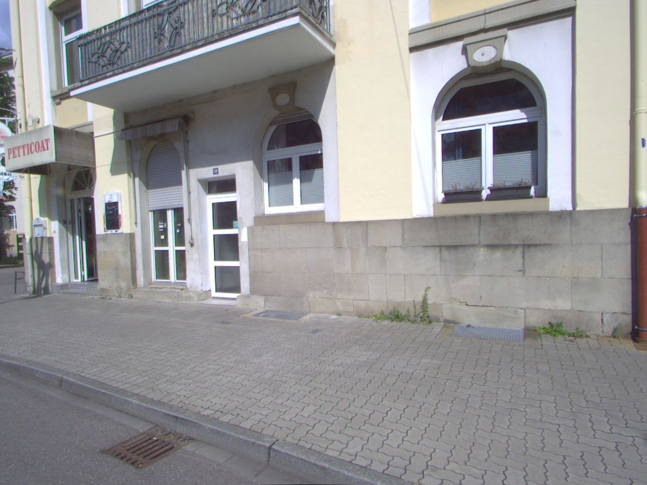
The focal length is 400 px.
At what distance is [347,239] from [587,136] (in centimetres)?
343

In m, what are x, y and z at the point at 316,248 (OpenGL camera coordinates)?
(-0.12, -0.10, -6.78)

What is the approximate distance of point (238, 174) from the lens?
7652mm

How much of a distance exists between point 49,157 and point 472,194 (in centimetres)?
886

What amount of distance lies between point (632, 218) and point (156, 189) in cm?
862

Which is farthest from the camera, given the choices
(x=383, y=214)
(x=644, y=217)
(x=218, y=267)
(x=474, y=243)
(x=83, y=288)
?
(x=83, y=288)

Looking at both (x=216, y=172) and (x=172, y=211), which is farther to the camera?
(x=172, y=211)

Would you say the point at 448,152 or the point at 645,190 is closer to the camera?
the point at 645,190

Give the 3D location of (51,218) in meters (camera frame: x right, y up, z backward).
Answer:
(-7.40, 0.63, -10.46)

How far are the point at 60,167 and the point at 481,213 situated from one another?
408 inches

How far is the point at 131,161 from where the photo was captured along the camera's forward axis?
8948mm

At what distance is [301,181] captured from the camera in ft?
24.7

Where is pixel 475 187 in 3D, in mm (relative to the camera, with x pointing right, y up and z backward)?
(2199, 766, -5901)

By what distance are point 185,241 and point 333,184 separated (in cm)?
392

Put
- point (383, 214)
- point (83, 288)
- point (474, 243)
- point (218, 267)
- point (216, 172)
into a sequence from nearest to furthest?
point (474, 243) < point (383, 214) < point (216, 172) < point (218, 267) < point (83, 288)

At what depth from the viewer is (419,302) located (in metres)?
6.07

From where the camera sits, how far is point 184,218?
26.9 feet

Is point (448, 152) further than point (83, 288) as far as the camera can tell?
No

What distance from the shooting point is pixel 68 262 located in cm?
1058

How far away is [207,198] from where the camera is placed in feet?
27.5

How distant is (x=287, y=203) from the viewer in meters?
7.69

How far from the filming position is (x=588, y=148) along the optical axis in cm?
517

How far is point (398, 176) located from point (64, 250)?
934 centimetres
